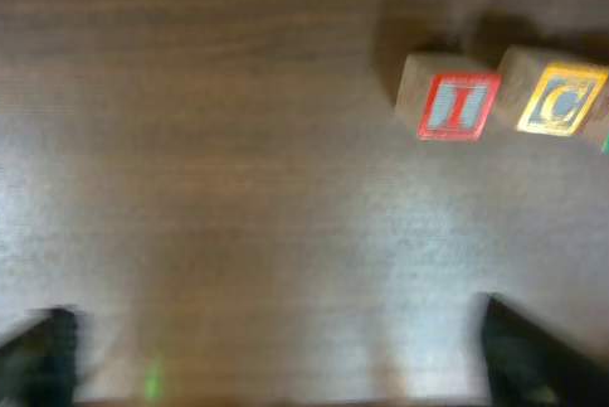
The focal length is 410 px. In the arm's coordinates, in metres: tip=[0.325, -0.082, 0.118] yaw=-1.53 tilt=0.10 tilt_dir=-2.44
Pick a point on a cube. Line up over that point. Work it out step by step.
Cube: pixel (448, 86)
Going straight down, the gripper lands at: (249, 117)
Gap right in the image ≈ 0.082 m
Gap up in the image ≈ 0.025 m
Image right, in the arm's axes = (cos(yaw), sin(yaw)) = (cos(-1.53), sin(-1.53)) = (0.041, -0.999)
Image up, in the arm's axes = (-sin(yaw), cos(yaw)) = (0.999, 0.041)
Move = gap right × image right + gap up × image up = 0.082 × (0.041, -0.999) + 0.025 × (0.999, 0.041) = (0.028, -0.081) m
Goal = tip + move = (0.325, -0.082) + (0.028, -0.081) = (0.353, -0.163) m
Length of the move = √(0.028² + (-0.081)²) = 0.086 m
Lined up before the move (within 0.02 m)? 0.086 ≥ 0.02, so no
